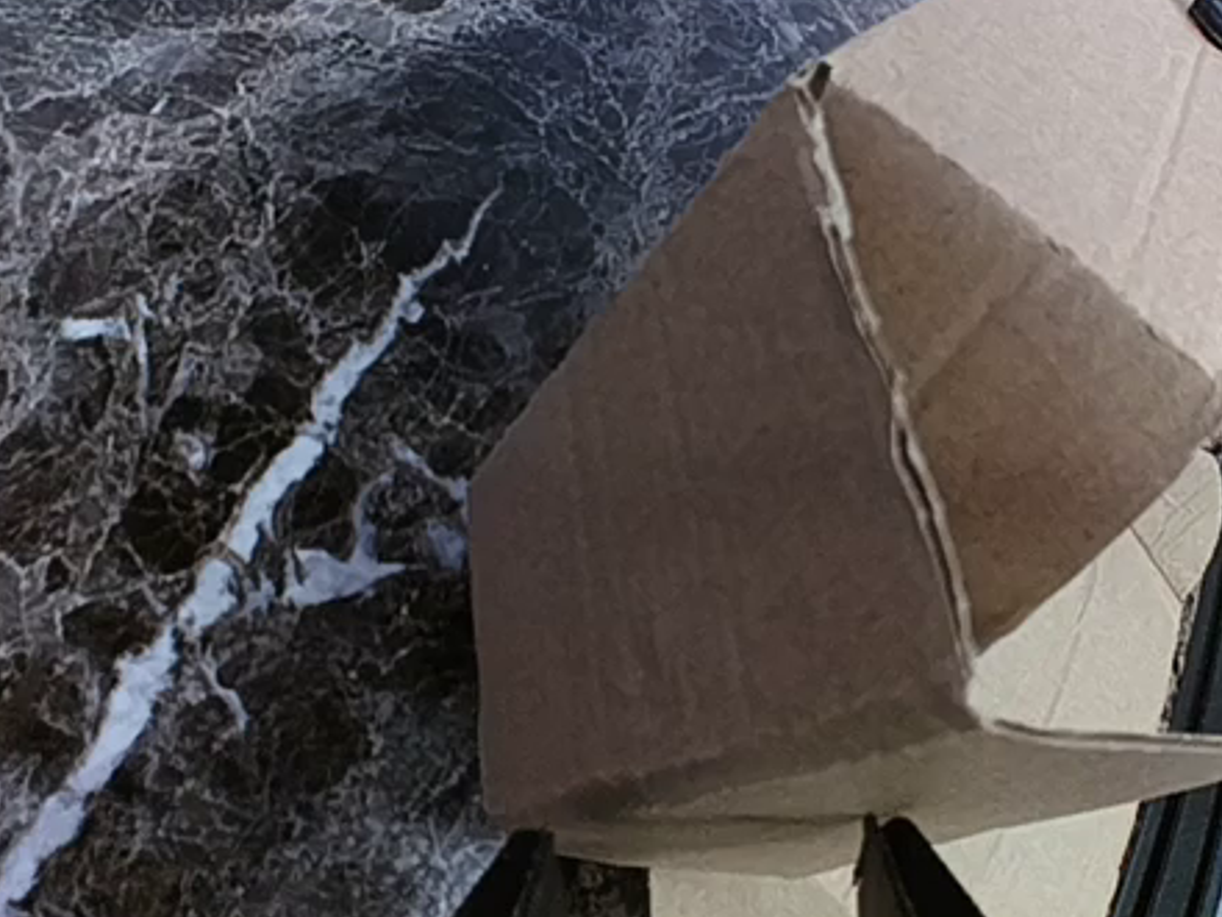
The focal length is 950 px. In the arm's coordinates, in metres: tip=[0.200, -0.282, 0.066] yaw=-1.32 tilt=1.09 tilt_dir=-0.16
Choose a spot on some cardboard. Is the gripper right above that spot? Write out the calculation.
Cardboard: at (942, 329)
Where the gripper would land: (492, 865)
Gap right in the picture ≈ -0.007 m (as if seen from straight overhead; perspective puts the point's pixel right of the landing spot)
Gap up in the picture ≈ 0.042 m
Picture right, in the arm's axes = (cos(yaw), sin(yaw)) = (cos(-1.32), sin(-1.32)) = (0.248, -0.969)
Picture up, in the arm's axes = (-sin(yaw), cos(yaw)) = (0.969, 0.248)
Move = gap right * picture right + gap up * picture up = -0.007 * (0.248, -0.969) + 0.042 * (0.969, 0.248) = (0.039, 0.017) m
Target = tip + move = (0.200, -0.282) + (0.039, 0.017) = (0.239, -0.265) m
Length of the move = sqrt(0.039^2 + 0.017^2) = 0.043 m
Lined up (within 0.02 m)? 0.043 >= 0.02, so no
